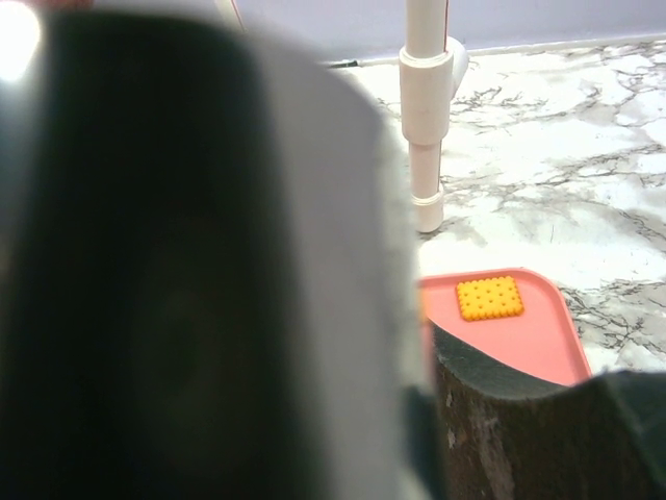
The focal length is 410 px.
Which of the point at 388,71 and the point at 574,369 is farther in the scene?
the point at 388,71

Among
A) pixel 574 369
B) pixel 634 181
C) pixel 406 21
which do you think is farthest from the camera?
pixel 634 181

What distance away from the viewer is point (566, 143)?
419 mm

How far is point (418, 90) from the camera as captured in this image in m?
0.26

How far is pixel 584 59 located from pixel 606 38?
56mm

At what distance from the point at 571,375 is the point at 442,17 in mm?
252

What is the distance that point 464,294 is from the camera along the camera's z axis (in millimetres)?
332

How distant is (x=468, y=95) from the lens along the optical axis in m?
0.49

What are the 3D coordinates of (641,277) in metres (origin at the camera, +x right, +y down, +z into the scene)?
(0.243, 0.020, 0.321)

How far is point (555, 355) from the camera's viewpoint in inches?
11.69

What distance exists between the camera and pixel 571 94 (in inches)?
18.13

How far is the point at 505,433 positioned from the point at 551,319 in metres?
0.29

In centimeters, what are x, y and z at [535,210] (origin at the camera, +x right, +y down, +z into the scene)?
(18.5, -3.9, 37.8)

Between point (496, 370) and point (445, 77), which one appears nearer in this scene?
point (496, 370)

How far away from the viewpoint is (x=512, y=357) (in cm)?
30.2

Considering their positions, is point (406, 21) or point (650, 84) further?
point (650, 84)

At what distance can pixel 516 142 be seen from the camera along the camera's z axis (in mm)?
433

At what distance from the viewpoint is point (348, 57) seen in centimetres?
60.3

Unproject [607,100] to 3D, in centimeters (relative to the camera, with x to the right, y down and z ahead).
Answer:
(29.8, -16.7, 44.2)

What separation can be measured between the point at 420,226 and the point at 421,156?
81 mm

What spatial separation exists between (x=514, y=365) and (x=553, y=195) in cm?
17.8

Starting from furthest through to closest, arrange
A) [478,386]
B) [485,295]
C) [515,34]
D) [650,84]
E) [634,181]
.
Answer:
[515,34]
[650,84]
[634,181]
[485,295]
[478,386]

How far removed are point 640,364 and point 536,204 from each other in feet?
0.52
